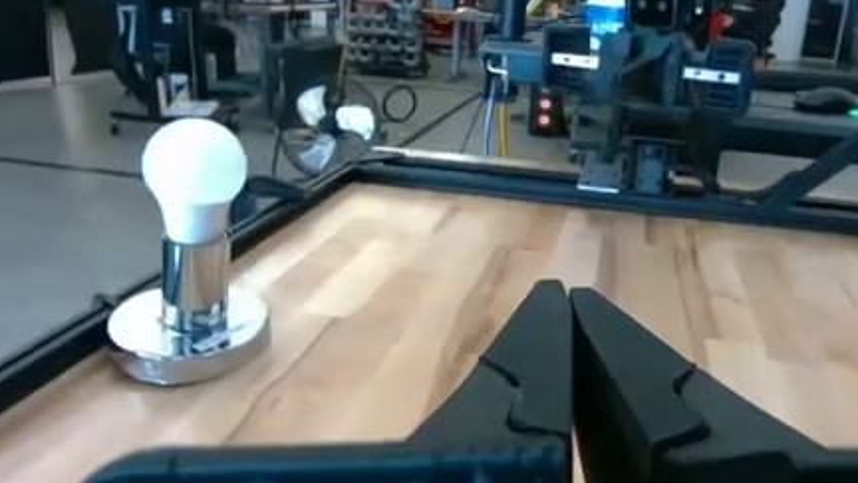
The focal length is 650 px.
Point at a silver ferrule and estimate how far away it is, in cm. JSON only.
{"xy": [195, 263], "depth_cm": 34.1}
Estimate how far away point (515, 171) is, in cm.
62.2
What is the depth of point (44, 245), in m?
2.036
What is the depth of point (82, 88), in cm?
363.6
